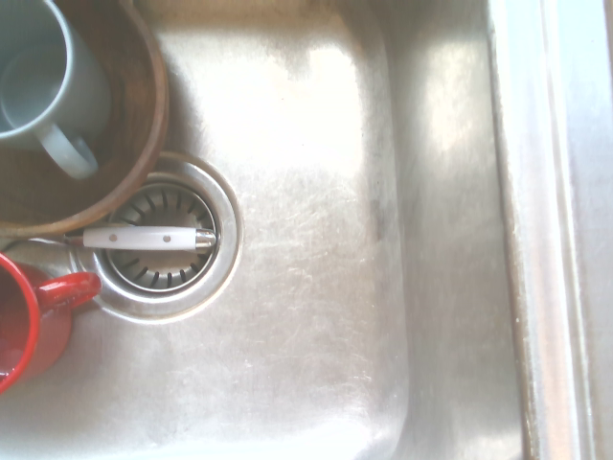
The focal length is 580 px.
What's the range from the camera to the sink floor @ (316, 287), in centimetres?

40.7

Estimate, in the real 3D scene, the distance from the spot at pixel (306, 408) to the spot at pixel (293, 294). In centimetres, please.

7.8

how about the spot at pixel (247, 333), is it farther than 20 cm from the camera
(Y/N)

Y

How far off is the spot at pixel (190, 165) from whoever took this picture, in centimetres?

41.4

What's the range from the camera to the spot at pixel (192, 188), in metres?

0.415

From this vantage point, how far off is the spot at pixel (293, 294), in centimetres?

40.7

